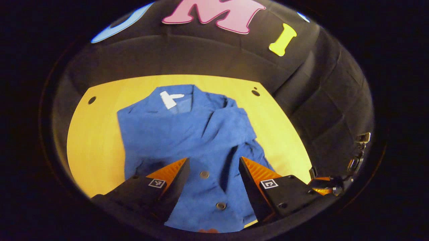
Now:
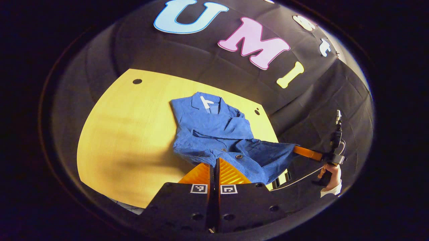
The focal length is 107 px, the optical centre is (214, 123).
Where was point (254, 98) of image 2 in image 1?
[247, 76]
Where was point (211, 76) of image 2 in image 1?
[173, 61]
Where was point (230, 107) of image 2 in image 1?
[211, 95]
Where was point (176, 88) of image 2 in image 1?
[131, 93]
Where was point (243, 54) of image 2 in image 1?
[204, 21]
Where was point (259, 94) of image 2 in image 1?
[252, 68]
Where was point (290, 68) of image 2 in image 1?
[279, 31]
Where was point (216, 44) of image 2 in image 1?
[161, 23]
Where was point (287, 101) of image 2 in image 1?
[290, 73]
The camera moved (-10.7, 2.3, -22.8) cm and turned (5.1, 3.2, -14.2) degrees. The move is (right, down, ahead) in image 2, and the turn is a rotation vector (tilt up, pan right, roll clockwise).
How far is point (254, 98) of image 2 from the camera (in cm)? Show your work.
Same point in image 1: (247, 76)
Lens distortion: too large to triangulate
Depth: about 85.0 cm
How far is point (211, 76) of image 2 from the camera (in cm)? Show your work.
Same point in image 1: (173, 61)
Lens distortion: too large to triangulate
Depth: about 62.8 cm
